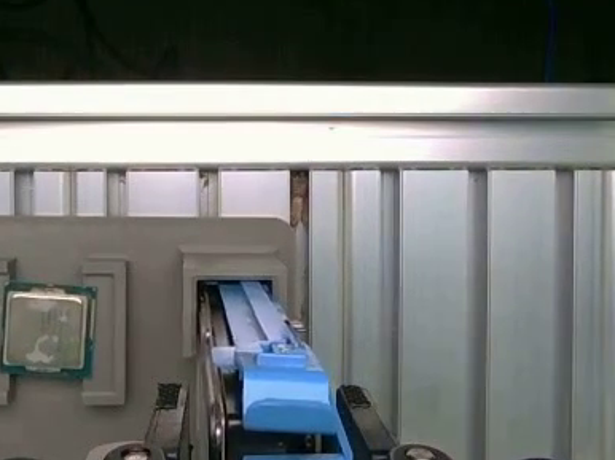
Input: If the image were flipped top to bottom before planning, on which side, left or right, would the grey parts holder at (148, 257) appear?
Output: left
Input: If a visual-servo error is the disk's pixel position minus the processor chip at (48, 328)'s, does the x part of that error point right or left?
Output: right
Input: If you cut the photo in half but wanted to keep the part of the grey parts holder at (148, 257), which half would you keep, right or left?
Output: left
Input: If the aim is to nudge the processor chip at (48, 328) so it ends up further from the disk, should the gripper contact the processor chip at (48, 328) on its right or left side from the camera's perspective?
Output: right
